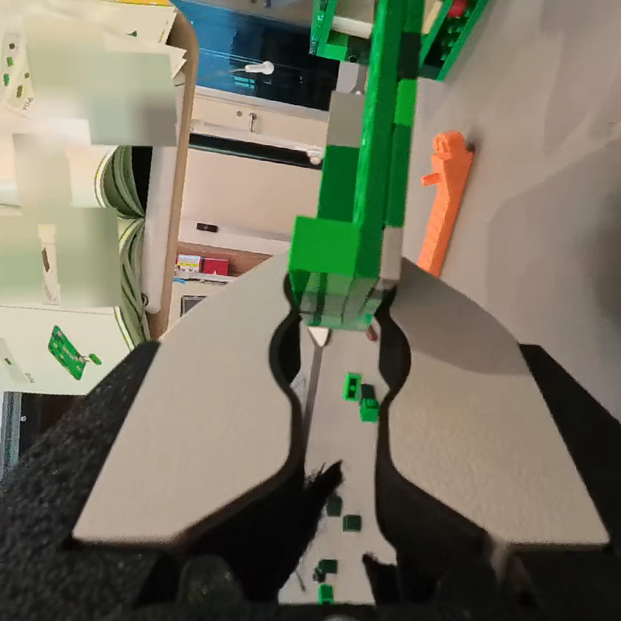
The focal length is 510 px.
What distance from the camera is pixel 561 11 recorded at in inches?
5.61

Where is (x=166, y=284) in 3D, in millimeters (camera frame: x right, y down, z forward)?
(-130, -26, 481)

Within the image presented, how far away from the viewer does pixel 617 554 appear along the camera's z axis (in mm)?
61

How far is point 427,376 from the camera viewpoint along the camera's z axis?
0.284 ft

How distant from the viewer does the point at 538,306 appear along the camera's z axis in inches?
5.43

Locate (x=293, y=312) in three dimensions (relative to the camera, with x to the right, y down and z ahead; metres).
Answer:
(-0.003, 0.000, 0.104)

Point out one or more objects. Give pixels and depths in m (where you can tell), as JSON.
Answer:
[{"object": "orange brick separator", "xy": [448, 198], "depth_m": 0.197}, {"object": "open instruction booklet", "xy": [69, 185]}, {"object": "larger green lego build", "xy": [471, 1], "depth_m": 0.199}, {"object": "flat green lego plate assembly", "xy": [375, 113], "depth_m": 0.078}]

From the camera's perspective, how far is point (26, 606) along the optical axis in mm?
59

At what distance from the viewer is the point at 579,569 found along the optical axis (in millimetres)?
60

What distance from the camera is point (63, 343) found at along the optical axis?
0.481m

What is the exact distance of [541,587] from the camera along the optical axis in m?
0.058
